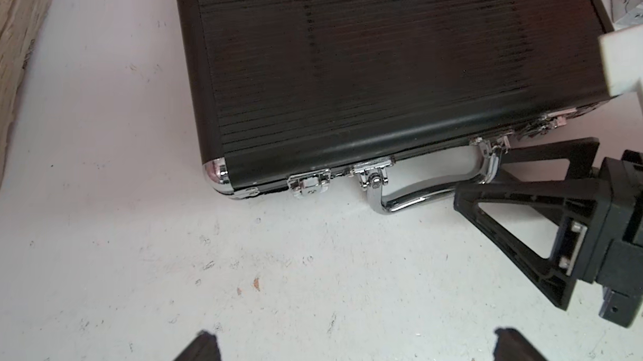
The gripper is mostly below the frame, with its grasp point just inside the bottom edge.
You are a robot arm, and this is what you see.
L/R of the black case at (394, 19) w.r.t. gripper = right
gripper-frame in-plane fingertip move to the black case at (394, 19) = right by 2.8 cm / up by 5.6 cm
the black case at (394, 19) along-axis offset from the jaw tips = 18.6 cm
